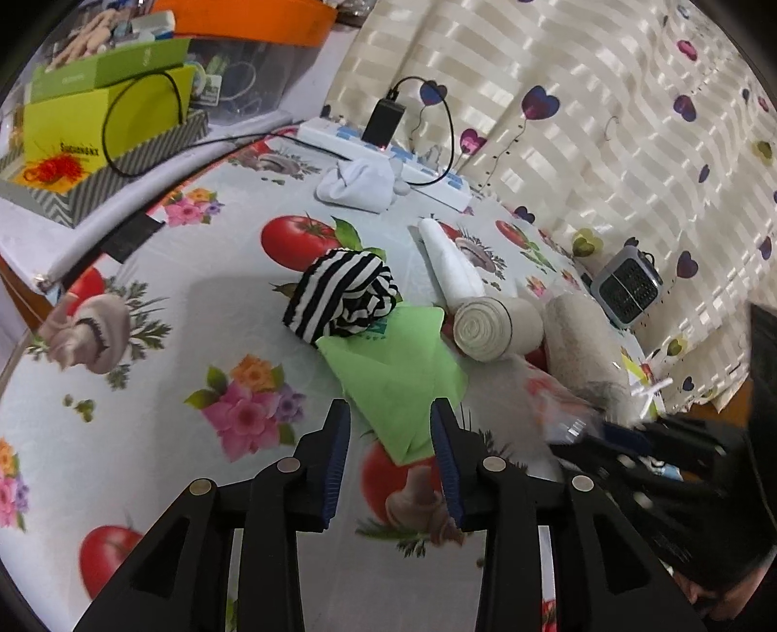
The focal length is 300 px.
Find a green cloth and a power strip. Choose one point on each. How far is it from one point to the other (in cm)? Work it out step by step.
Green cloth: at (395, 367), depth ≈ 16.8 cm
Power strip: at (328, 134), depth ≈ 32.4 cm
Offset across the image ≈ 28.6 cm
Depth offset = 32.4 - 16.8 = 15.6 cm
Straight-line distance = sqrt(offset across the image^2 + depth offset^2) = sqrt(28.6^2 + 15.6^2) = 32.6 cm
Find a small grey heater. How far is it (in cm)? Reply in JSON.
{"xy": [630, 284], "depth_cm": 39.7}
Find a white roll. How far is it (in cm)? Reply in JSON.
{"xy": [489, 327], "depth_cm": 18.2}
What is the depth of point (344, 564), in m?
0.106
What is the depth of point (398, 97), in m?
0.367
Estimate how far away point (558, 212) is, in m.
0.475
